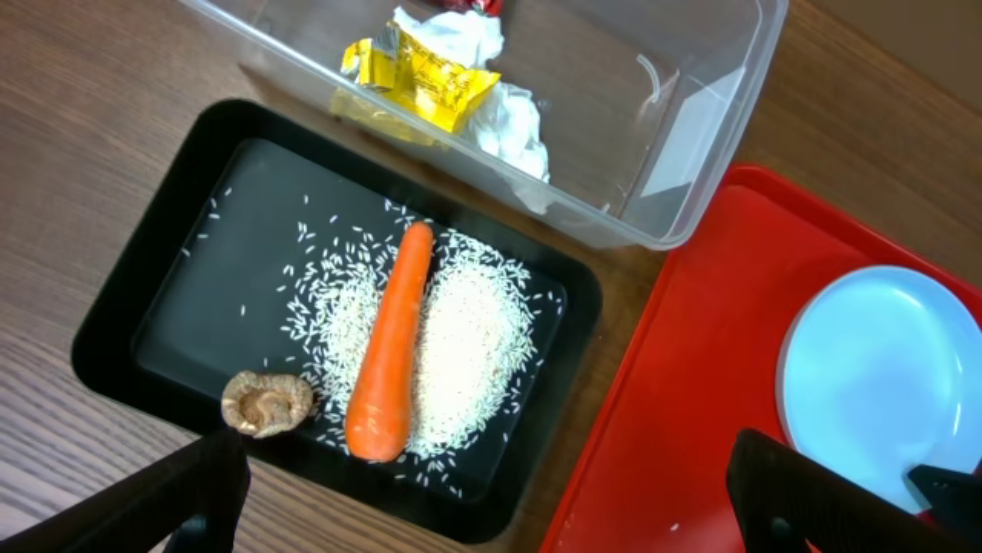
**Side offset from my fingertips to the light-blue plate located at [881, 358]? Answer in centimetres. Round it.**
right 31cm

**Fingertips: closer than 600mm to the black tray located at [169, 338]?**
yes

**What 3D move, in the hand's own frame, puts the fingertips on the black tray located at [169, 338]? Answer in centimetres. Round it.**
left 20cm; down 10cm; forward 19cm

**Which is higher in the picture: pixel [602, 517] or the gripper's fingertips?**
the gripper's fingertips

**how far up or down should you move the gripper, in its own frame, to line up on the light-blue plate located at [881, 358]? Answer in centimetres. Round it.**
down 16cm

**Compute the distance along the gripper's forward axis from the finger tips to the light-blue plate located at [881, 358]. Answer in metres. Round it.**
0.26m

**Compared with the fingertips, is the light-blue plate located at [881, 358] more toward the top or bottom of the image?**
top

